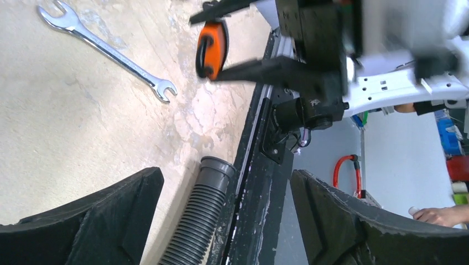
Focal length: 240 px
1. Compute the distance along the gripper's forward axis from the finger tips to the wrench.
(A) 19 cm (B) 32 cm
(A) 19 cm
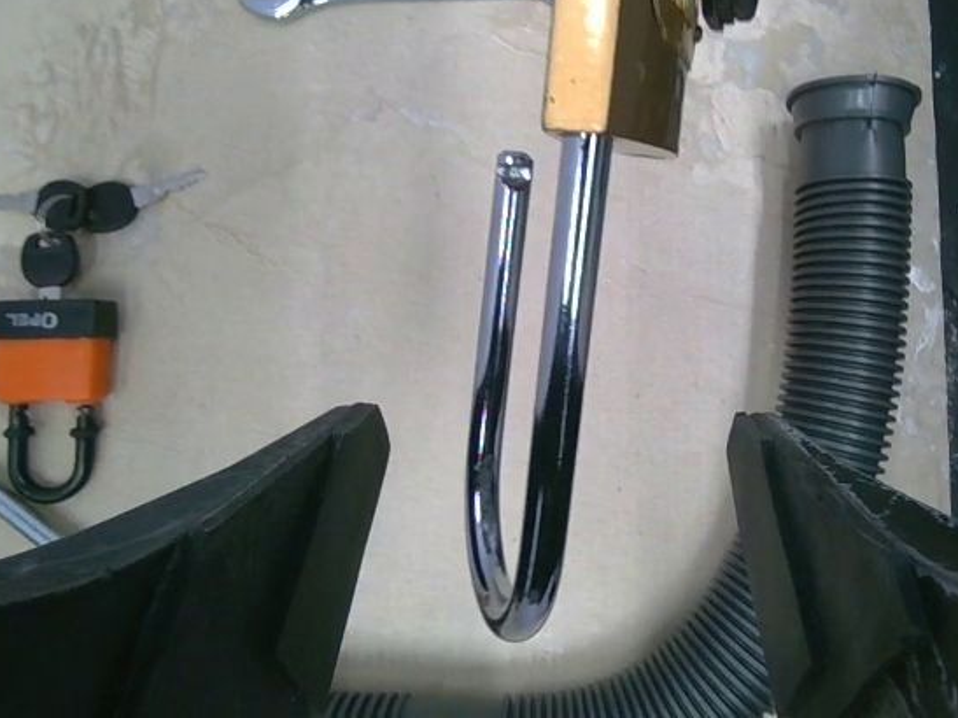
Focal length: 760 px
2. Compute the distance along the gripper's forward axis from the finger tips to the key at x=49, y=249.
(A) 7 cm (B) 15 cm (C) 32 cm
(B) 15 cm
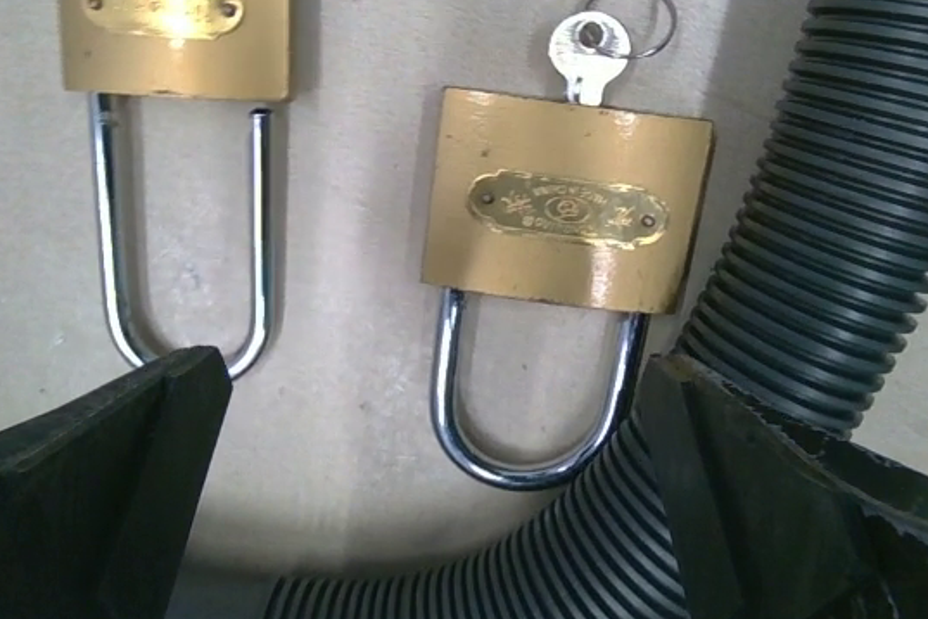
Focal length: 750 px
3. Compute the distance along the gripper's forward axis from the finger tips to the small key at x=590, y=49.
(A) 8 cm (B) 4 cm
(A) 8 cm
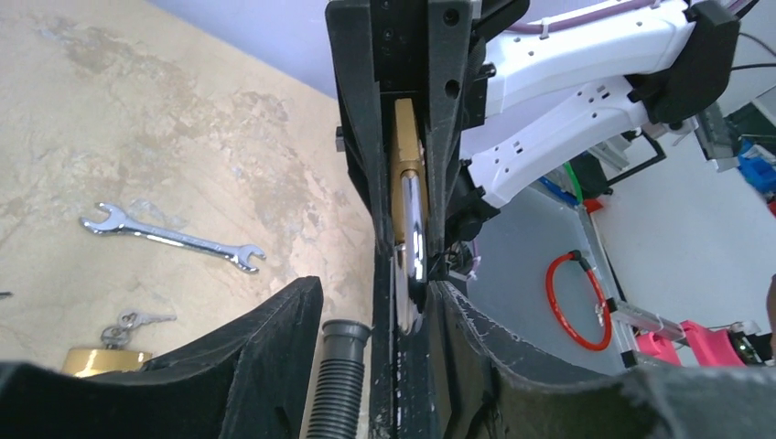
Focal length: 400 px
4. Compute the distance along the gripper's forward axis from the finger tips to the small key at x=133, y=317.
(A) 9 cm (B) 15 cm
(A) 9 cm
